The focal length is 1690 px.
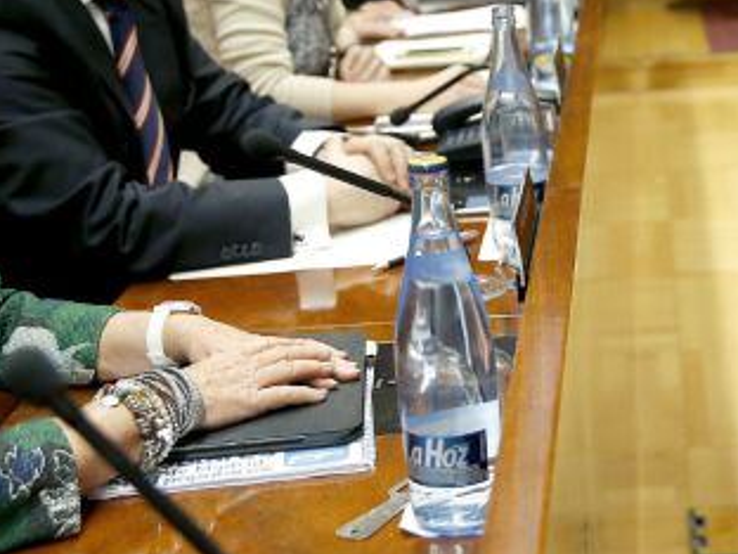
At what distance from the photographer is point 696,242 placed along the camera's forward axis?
432 cm

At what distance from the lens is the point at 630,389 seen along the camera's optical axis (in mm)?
3050

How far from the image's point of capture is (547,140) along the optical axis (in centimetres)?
232

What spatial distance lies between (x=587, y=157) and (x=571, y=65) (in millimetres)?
528

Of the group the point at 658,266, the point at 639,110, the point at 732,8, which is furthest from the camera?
the point at 732,8

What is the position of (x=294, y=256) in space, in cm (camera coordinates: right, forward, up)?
(-9, 202, 2)

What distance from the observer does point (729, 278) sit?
13.2 ft

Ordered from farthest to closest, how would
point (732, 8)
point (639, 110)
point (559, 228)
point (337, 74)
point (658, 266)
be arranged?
point (732, 8)
point (639, 110)
point (658, 266)
point (337, 74)
point (559, 228)

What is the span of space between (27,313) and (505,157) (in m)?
0.74

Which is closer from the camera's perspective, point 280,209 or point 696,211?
point 280,209

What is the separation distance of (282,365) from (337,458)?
14 cm

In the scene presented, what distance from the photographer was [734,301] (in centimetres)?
387

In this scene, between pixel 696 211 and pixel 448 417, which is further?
pixel 696 211

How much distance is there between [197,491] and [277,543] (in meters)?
0.13

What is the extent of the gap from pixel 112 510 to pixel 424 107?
147 cm

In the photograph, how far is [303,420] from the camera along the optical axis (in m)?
1.47

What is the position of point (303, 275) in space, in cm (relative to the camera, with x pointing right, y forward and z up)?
(-7, 193, 0)

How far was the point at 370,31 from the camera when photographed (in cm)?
355

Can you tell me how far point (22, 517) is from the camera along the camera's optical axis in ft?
4.37

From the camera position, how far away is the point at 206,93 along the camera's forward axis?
2787mm

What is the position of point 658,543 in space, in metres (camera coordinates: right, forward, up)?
(0.47, 2.71, -0.43)

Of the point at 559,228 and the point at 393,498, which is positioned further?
the point at 559,228

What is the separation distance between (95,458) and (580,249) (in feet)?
1.97
